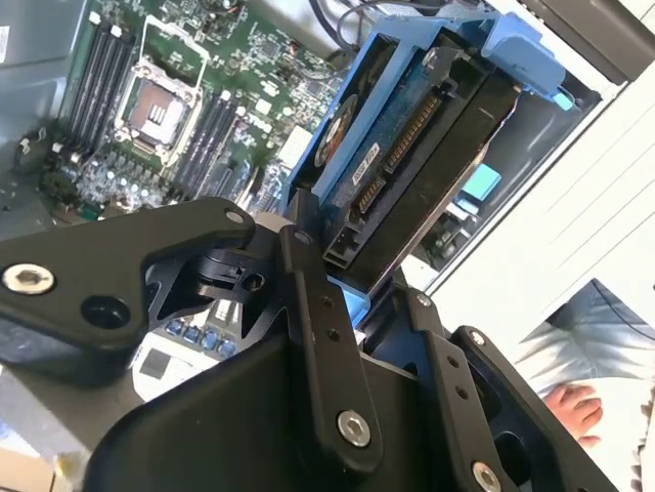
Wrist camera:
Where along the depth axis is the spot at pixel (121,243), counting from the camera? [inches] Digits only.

3.1

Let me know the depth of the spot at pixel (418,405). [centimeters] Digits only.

8.6

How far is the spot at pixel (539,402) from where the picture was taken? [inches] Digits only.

3.8

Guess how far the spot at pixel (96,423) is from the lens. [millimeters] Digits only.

60

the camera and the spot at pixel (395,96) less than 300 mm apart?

Yes

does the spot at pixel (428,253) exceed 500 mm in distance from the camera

No

